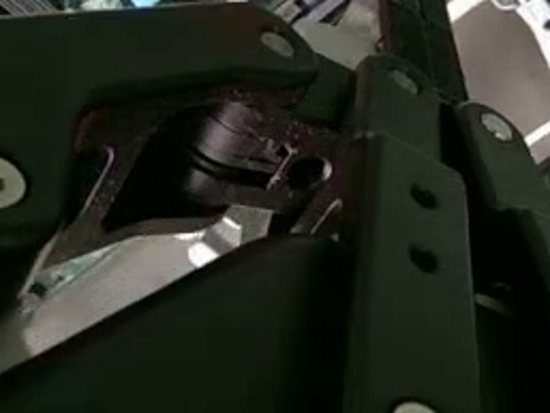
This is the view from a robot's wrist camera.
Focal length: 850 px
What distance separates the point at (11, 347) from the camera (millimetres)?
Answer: 77 millimetres
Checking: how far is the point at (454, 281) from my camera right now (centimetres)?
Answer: 8.5 centimetres
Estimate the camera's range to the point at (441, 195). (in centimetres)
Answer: 9.6 centimetres
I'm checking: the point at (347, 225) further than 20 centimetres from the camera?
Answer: No
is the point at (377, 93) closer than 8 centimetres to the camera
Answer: No
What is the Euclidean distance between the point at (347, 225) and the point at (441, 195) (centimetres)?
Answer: 1.3 centimetres
